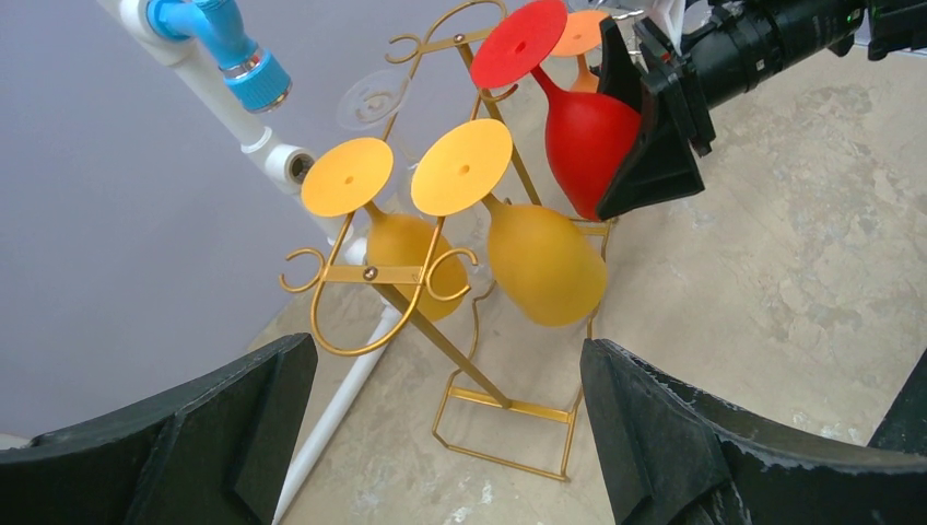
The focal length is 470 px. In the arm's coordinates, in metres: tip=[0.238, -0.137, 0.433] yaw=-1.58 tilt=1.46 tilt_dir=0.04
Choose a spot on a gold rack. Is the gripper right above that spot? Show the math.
Gold rack: pixel (395, 277)
Where the gripper would land: (606, 511)
Offset right in the image ≈ -0.071 m
Offset up in the image ≈ 0.093 m
Image right, in the arm's axes = (cos(yaw), sin(yaw)) = (cos(-1.58), sin(-1.58)) = (-0.009, -1.000)
Image up, in the arm's axes = (-sin(yaw), cos(yaw)) = (1.000, -0.009)
Move = offset right · image right + offset up · image up = -0.071 · (-0.009, -1.000) + 0.093 · (1.000, -0.009) = (0.094, 0.070) m
New position = tip + move = (0.238, -0.137) + (0.094, 0.070) = (0.332, -0.067) m
Distance to move = √(0.094² + 0.070²) = 0.117 m
Lined up (within 0.02 m)? 0.117 ≥ 0.02, so no
